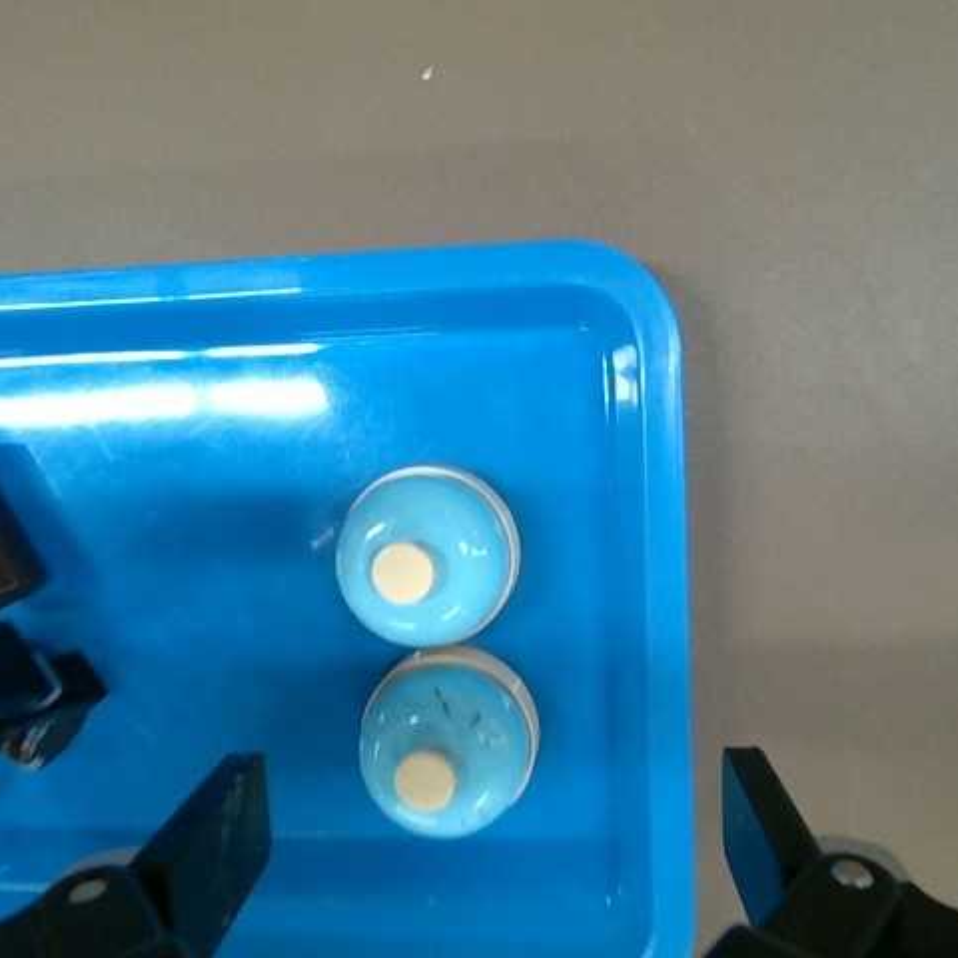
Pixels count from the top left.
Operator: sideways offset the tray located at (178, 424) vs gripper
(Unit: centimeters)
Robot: left 12.7
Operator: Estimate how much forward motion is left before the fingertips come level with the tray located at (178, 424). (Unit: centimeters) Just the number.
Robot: 13.9
